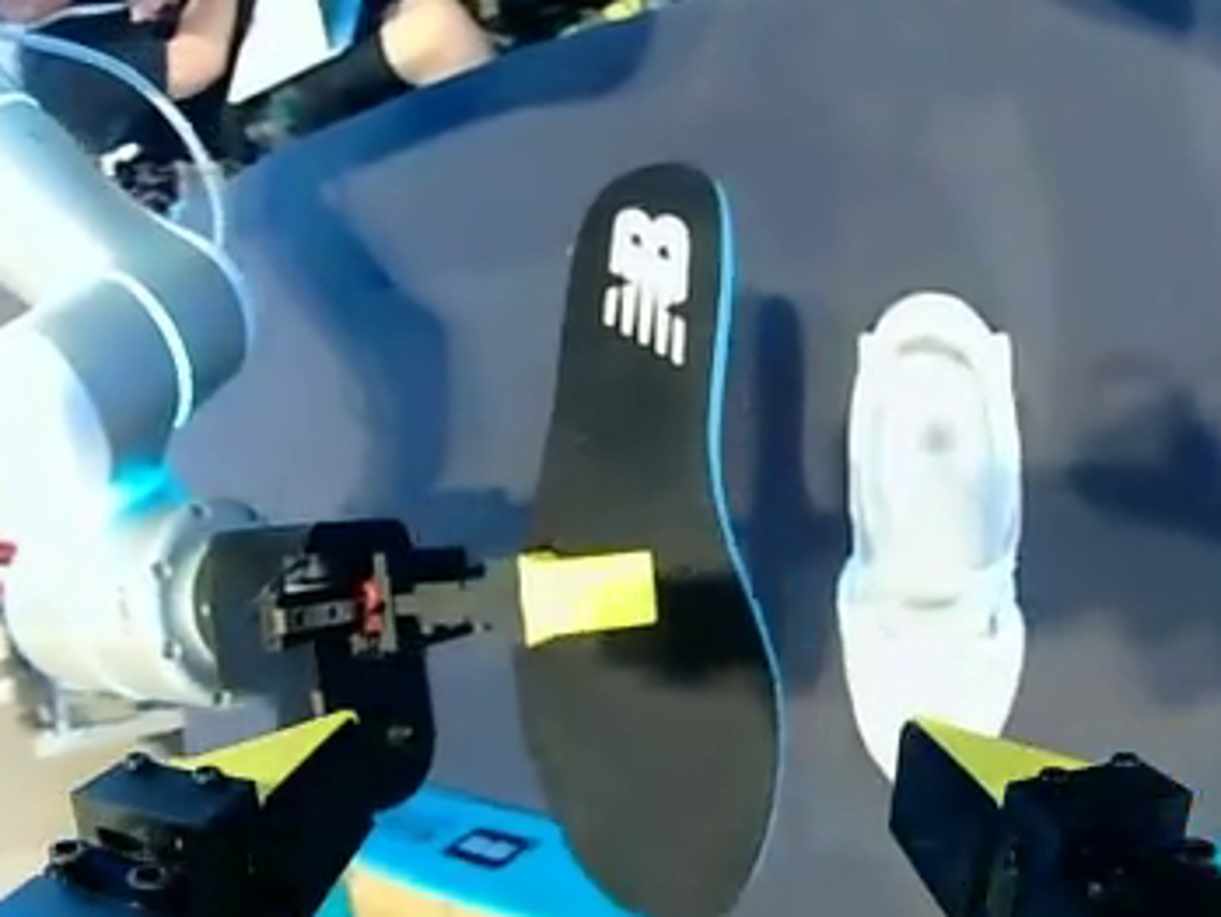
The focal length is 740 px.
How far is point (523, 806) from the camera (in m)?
0.555
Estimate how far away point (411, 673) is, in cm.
27.2
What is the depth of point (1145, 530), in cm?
37.2
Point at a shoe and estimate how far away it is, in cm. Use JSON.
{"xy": [932, 509], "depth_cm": 34.8}
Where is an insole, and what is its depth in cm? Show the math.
Pixel: (652, 509)
Opposite edges: (520, 561), (733, 539)
Size in pixels = sqrt((733 - 520)^2 + (561 - 539)^2) = 214 px
Actual size ≈ 6.4 cm
Distance = focal length * actual size / size in pixels = 740 * 6.4 / 214 = 22.1 cm
